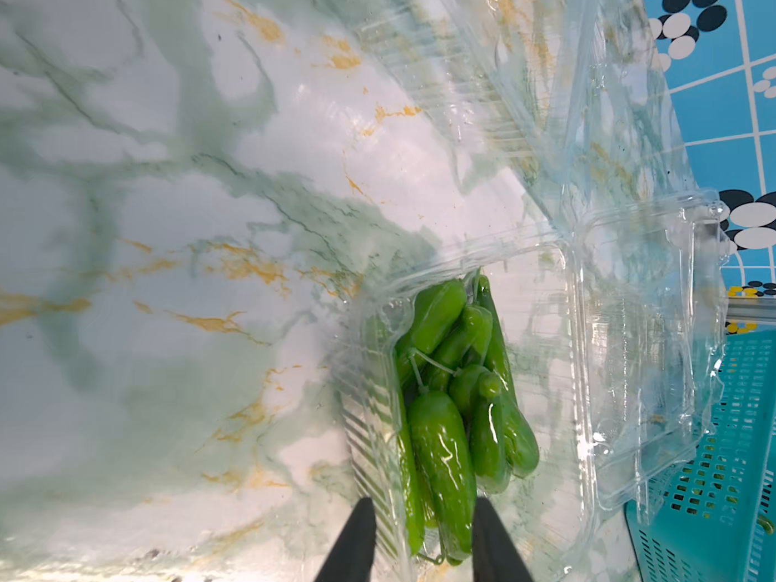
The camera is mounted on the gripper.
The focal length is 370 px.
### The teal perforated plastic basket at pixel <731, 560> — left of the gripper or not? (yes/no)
No.

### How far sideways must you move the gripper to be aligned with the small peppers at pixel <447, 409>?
1.4 cm right.

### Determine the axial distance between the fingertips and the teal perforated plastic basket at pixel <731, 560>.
12.1 cm.

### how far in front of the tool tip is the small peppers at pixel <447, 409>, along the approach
6.1 cm.

